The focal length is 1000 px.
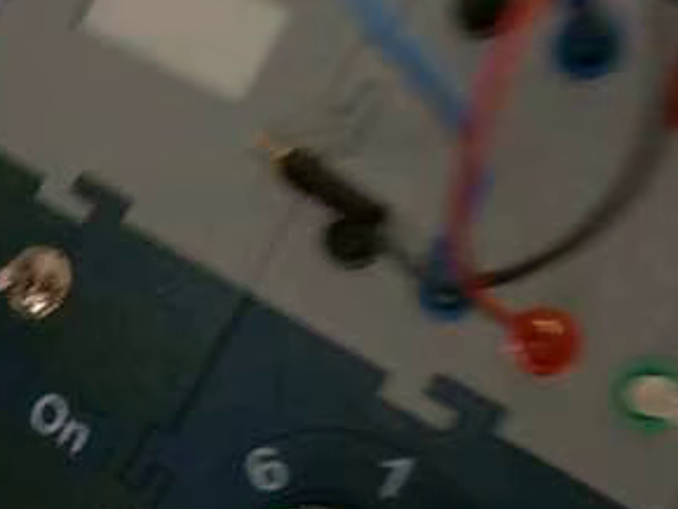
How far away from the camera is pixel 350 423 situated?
225 millimetres

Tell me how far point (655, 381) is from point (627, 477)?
0.02 meters

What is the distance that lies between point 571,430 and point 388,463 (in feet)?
0.13

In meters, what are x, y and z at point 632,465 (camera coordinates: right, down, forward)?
(0.059, 0.044, 0.213)

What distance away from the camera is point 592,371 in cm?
21.7

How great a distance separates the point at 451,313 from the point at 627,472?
4.9 centimetres

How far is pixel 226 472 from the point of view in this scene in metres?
0.23

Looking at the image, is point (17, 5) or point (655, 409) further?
point (17, 5)

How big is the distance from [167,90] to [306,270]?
0.192ft

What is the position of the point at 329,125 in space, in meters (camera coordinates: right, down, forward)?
(-0.003, -0.029, 0.238)

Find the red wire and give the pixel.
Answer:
(500,69)

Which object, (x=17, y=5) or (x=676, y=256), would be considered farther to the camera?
(x=17, y=5)

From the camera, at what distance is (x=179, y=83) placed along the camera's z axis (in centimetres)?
24.9

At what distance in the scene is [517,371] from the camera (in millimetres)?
220

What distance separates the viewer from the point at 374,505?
8.71 inches

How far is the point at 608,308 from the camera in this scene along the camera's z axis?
0.22 meters

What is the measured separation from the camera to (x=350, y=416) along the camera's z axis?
0.741 ft
